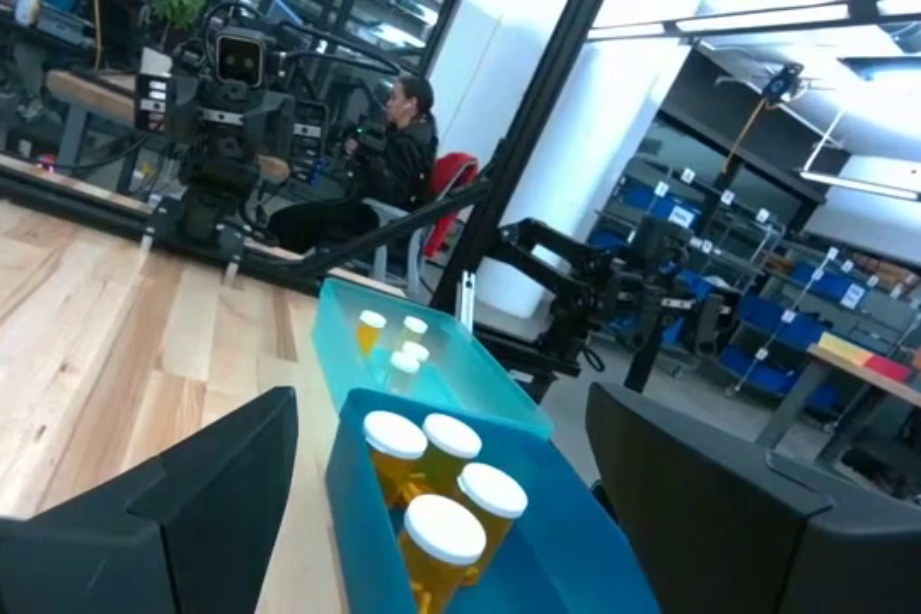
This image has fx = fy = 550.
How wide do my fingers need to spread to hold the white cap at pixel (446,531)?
Close to 4.5 centimeters.

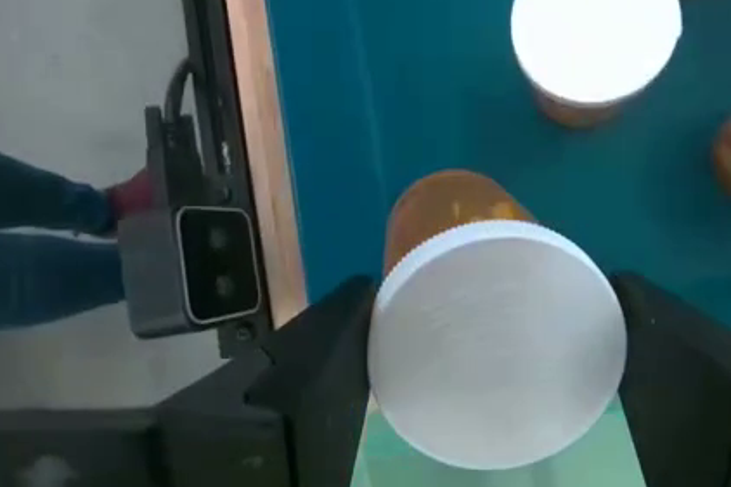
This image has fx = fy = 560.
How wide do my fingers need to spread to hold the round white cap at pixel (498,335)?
Close to 4.2 centimeters.

